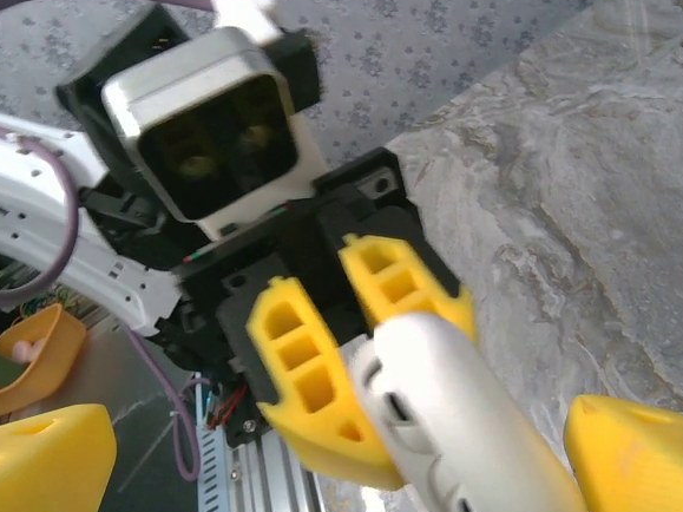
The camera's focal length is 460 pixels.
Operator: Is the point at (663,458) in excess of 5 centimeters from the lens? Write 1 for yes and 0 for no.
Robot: 1
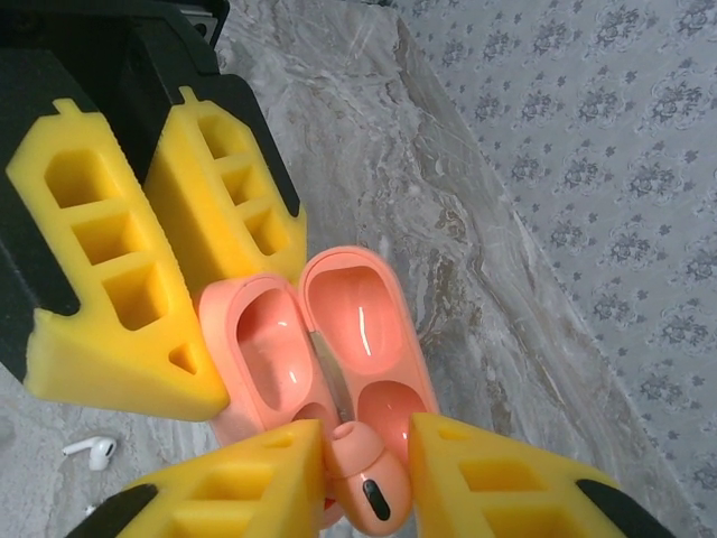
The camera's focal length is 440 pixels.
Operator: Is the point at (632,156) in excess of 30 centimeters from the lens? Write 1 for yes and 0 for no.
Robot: 1
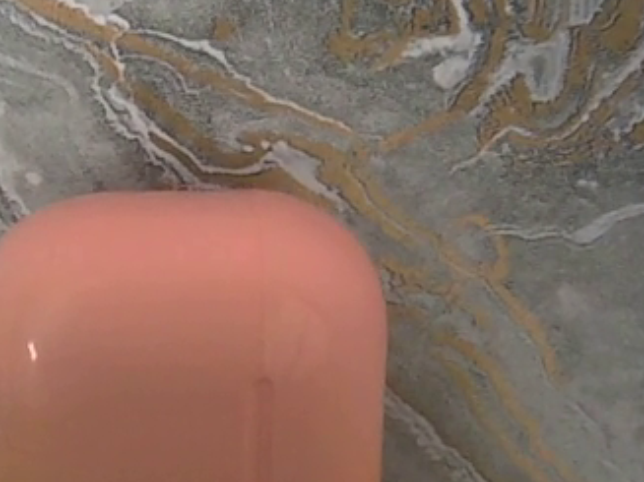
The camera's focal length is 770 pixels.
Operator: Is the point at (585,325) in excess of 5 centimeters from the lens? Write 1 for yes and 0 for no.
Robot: 1
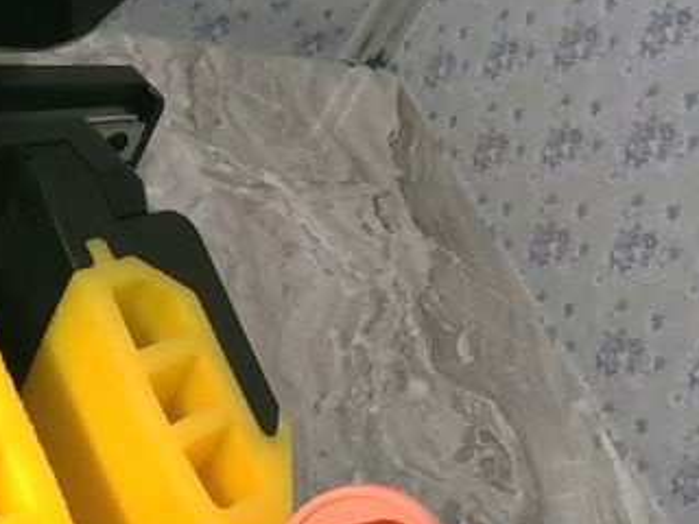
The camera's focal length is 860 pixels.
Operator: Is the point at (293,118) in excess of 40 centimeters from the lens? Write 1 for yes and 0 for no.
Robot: 1
